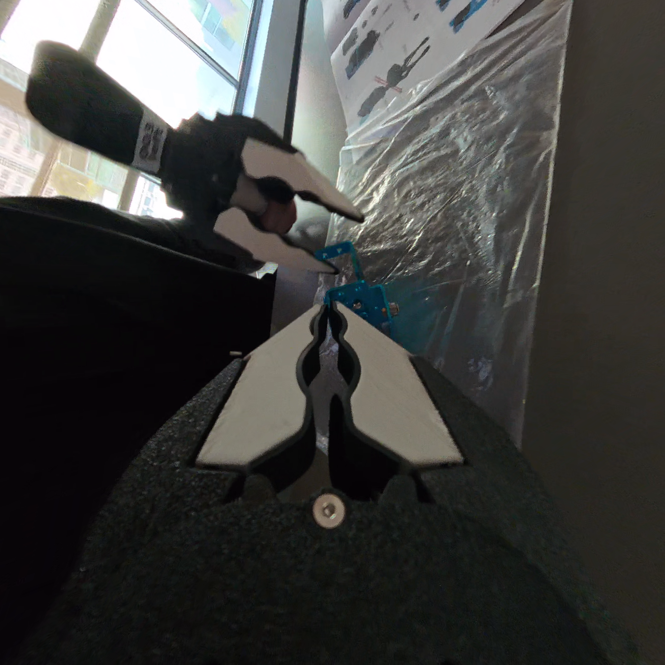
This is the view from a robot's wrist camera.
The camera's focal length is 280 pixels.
Prompt: Depth reading at the point at 423,328?
1: 0.179 metres
2: 0.087 metres
Response: 1

Prompt: I need the depth offset of the blue flange seen at 359,298 relative to the point at 550,549, please.
1: 0.297 metres
2: 0.181 metres
3: 0.067 metres
4: 0.110 metres
Response: 4

Prompt: What is the distance between the camera and the plastic bag seen at 449,215?
1: 0.130 metres
2: 0.380 metres
3: 0.266 metres
4: 0.186 metres
Response: 4

Prompt: Compared with the point at 550,249, is the point at 306,298 closer to the camera?
1: No
2: Yes
Response: 1

Prompt: In the actual world, the blue flange seen at 359,298 is how far from the point at 550,549?
1: 0.086 metres
2: 0.272 metres
3: 0.185 metres
4: 0.126 metres
Response: 4

Prompt: Find the real distance, not the image one, between the point at 423,328 and the plastic bag seen at 449,215.
1: 0.078 metres
2: 0.052 metres
Response: 1

Prompt: Check whether the point at 204,47 lies at a greater depth than the point at 577,451.
1: Yes
2: No
Response: 1

